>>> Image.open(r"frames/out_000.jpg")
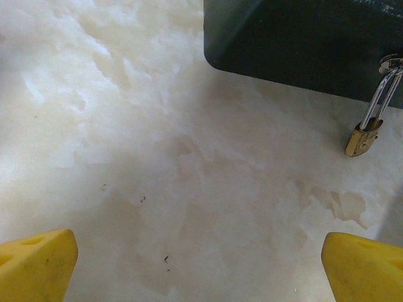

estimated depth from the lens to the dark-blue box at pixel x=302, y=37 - 145mm.
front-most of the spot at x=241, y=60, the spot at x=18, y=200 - The spot at x=18, y=200.
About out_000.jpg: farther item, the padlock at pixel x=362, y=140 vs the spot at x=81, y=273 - The padlock at pixel x=362, y=140.
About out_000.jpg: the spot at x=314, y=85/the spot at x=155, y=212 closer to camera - The spot at x=155, y=212.
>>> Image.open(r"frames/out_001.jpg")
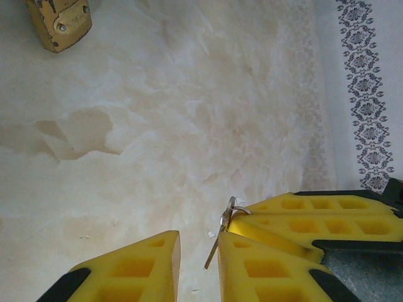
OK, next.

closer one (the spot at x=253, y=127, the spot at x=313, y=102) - The spot at x=253, y=127.
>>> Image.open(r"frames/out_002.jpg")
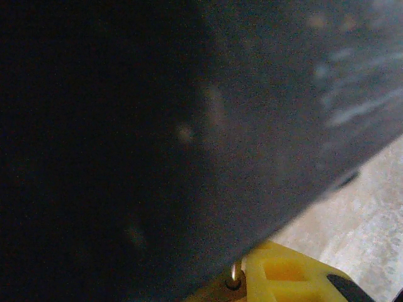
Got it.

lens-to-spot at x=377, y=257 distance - 311mm.
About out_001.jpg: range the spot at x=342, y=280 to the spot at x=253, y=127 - 218mm.
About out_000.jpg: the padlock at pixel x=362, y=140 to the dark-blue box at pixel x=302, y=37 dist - 102mm.
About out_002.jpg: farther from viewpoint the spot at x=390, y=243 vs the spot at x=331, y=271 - The spot at x=390, y=243.
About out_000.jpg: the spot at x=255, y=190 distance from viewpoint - 173mm.
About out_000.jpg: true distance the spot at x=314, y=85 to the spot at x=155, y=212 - 164mm.
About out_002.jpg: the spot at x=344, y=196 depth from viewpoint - 226mm.
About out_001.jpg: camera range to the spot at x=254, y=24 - 316mm.
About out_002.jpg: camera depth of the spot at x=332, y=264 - 230mm.
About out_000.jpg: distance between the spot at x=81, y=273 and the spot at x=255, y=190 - 117mm.
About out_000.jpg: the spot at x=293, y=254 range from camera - 174mm.
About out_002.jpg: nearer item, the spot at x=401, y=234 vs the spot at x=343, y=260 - The spot at x=343, y=260.
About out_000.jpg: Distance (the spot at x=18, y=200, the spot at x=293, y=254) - 172mm.
